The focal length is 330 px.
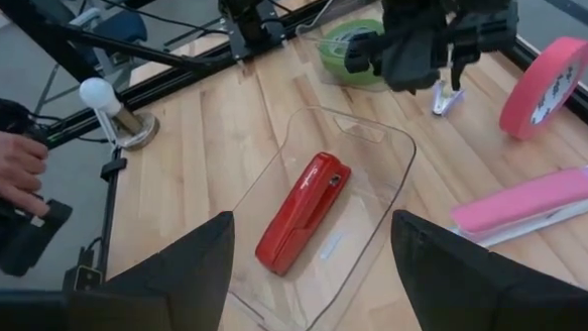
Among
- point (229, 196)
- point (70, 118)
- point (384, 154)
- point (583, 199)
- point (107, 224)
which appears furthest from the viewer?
point (70, 118)

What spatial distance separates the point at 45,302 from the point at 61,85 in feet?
12.555

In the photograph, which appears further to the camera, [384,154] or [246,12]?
[246,12]

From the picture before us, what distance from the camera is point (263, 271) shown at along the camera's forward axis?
0.442m

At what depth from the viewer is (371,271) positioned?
0.400m

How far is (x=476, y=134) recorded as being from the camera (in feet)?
1.513

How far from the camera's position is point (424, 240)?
0.086m

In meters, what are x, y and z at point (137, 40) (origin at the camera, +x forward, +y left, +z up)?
(2.165, 1.053, 0.838)

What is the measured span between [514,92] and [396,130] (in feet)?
0.538

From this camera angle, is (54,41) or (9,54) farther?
(9,54)

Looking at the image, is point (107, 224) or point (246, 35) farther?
point (246, 35)

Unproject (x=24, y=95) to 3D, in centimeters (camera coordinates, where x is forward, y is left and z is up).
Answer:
(316.6, 269.4, 70.2)

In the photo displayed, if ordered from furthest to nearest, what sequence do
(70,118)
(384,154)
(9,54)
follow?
1. (9,54)
2. (70,118)
3. (384,154)

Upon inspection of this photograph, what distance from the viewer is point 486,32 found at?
1.066 ft

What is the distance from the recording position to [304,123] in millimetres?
576

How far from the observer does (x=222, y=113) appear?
662 mm

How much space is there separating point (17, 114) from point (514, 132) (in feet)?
3.189

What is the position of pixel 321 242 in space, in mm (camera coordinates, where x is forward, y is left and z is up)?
(441, -36, -104)

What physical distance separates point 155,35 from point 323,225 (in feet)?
9.297

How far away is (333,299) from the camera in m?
0.395

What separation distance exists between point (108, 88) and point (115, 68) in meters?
1.823

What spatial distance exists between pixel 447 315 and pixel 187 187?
54.9cm

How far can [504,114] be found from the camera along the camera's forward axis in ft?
1.288
